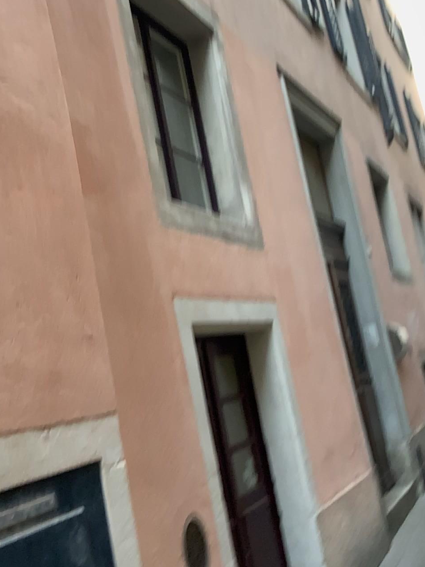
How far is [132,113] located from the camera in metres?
3.04

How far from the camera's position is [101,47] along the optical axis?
9.60 ft

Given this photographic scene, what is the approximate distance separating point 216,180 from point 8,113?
2158 mm

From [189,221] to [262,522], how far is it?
1658 mm

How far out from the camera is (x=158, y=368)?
2745mm

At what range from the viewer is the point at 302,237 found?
16.0 ft

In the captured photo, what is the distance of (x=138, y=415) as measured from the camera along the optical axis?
2.53 meters

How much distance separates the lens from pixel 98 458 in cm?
204

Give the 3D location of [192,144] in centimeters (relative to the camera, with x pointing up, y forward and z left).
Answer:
(79, 405, 11)

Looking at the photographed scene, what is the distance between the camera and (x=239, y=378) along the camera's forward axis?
4150 mm

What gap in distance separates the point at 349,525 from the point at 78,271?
290 cm

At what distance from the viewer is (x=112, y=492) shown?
2.06 m

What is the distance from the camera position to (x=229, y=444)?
12.5 ft

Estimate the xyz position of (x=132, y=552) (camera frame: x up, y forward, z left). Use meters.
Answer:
(-0.76, 2.06, 0.23)

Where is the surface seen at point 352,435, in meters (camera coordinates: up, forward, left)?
(-1.03, 4.91, -0.95)

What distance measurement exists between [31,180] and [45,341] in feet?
1.54
